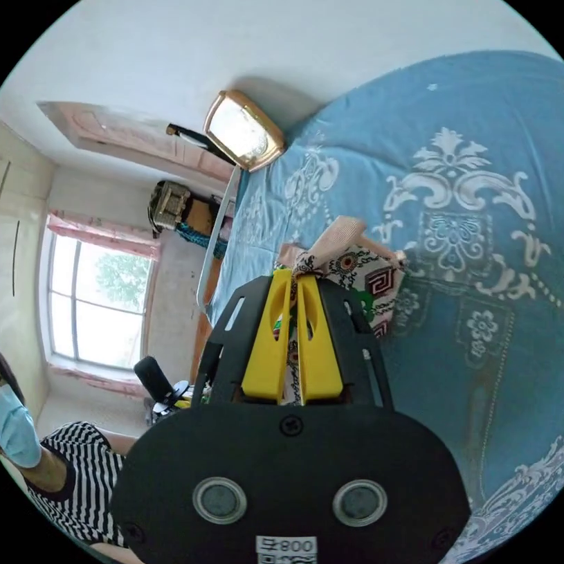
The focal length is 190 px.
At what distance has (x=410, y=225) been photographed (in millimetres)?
276

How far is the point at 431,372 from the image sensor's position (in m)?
0.210

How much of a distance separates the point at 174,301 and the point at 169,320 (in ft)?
1.204

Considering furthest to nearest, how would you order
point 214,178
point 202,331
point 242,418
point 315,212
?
point 202,331 → point 214,178 → point 315,212 → point 242,418

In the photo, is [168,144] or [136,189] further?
[136,189]

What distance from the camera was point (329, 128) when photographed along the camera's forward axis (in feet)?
1.629

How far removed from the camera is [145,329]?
3.024 metres

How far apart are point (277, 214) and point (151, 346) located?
3725mm

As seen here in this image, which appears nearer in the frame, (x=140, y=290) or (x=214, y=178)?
(x=214, y=178)

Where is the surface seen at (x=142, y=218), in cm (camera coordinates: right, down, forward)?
(-222.4, -98.2, 253.9)

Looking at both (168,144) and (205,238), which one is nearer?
(168,144)

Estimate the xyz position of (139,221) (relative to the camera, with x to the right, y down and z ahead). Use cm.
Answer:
(-227.5, -92.6, 252.2)

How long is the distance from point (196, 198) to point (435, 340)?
10.016ft

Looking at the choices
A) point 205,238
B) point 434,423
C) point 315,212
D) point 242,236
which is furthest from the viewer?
point 205,238

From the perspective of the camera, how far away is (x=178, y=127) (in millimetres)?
905

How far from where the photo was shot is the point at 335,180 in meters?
0.450

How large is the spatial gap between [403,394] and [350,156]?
20.79 inches

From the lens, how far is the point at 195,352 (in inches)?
139.50

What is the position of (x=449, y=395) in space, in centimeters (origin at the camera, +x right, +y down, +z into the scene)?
(22.8, 16.1, 17.7)

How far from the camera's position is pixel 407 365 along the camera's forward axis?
244mm

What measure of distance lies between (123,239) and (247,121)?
2.971 meters

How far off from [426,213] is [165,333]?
3944mm

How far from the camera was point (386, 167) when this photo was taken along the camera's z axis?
1.056 feet
